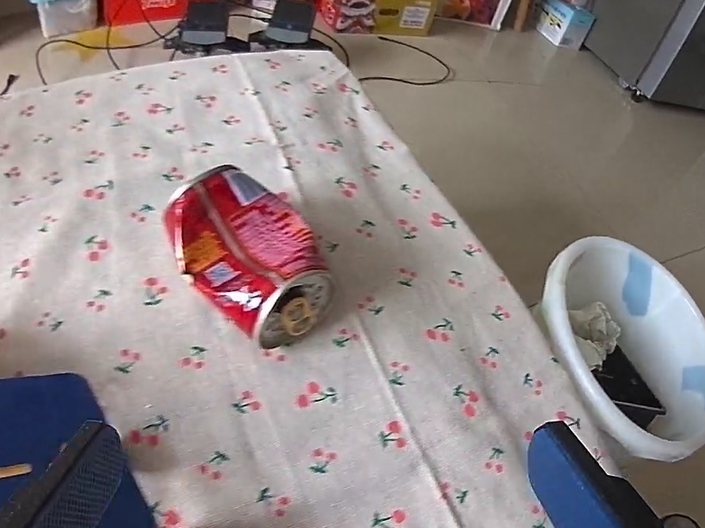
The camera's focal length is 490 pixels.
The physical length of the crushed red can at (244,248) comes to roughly 9.3 centimeters.
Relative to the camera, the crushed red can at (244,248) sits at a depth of 23.2 centimeters.
